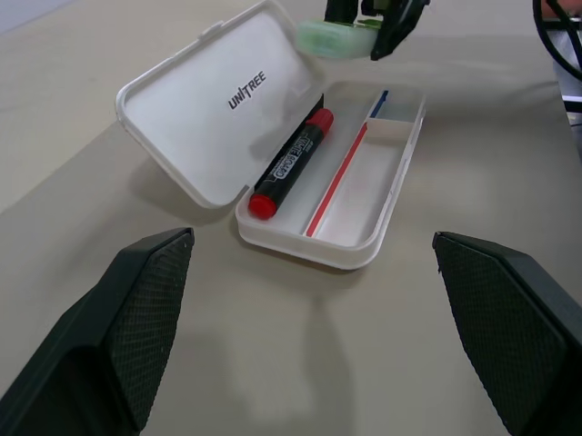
Prompt: the red marker, width
Measure in centimeters. Answer in a sentence.
Response: It's about 1.7 cm across.

Prompt: Report the depth value at the case. Measure in centimeters. Answer in a sentence.
Response: It's about 22.3 cm away.

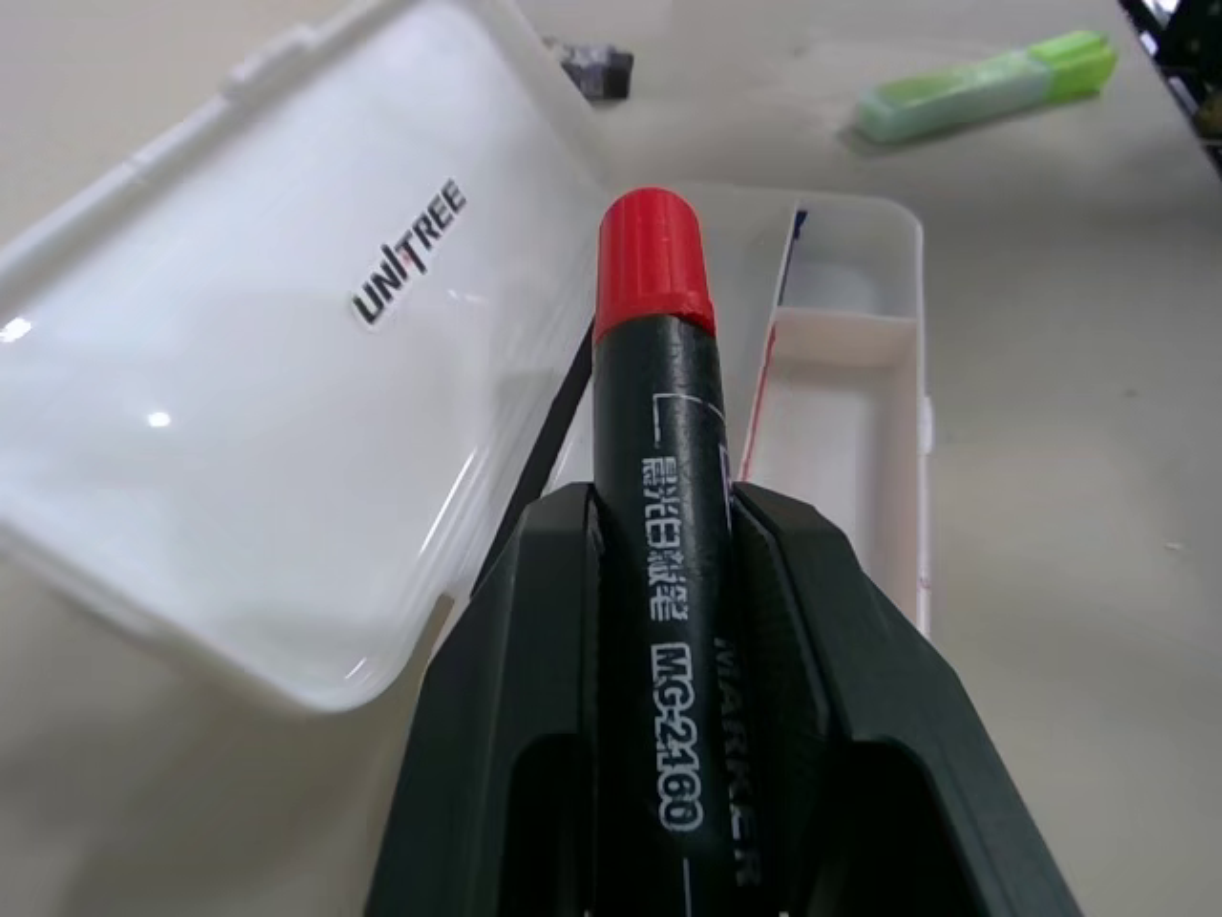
Prompt: the lime-green marker, width
Measure in centimeters. Answer in a sentence.
Response: It's about 2.1 cm across.

Prompt: Report the depth value at the lime-green marker. Measure in centimeters. Answer in a sentence.
Response: It's about 29.2 cm away.

